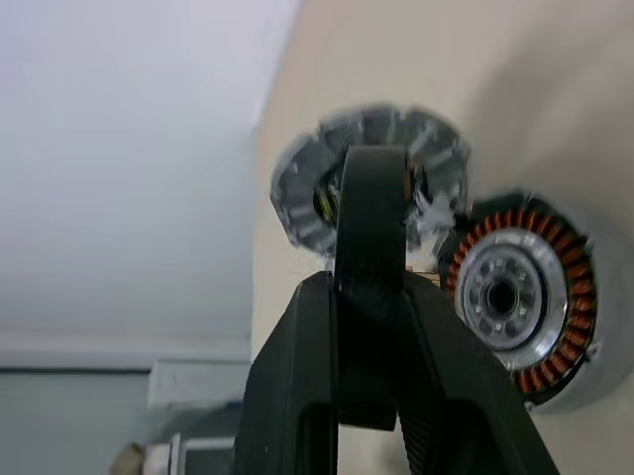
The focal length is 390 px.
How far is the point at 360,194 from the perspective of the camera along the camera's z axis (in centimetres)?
8.6

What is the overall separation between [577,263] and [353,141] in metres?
0.09

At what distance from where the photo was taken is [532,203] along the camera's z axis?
0.508 feet

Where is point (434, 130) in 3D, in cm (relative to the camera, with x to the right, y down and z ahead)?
(4.6, -4.3, 15.1)

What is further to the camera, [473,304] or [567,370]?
[473,304]

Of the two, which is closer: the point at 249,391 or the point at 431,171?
the point at 249,391

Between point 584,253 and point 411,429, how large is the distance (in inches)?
4.11

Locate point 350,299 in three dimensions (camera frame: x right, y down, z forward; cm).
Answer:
(0.7, 1.2, 7.9)

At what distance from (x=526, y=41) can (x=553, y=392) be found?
16.7cm

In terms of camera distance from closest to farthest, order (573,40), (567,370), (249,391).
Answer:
(249,391) → (567,370) → (573,40)

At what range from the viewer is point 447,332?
0.07 meters

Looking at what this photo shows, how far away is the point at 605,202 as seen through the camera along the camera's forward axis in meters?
0.15

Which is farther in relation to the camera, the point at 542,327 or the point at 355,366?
the point at 542,327

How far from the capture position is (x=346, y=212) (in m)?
0.09

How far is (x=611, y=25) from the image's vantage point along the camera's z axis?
0.16 meters

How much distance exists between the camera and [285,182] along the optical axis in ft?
0.55

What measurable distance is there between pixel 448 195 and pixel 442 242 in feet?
0.10

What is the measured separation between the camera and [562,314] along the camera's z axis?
139 millimetres

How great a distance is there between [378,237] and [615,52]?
0.15 meters

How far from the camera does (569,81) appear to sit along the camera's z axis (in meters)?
0.17

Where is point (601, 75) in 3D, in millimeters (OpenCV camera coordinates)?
(117, -68, 159)

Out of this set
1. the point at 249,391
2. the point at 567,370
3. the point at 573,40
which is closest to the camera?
the point at 249,391
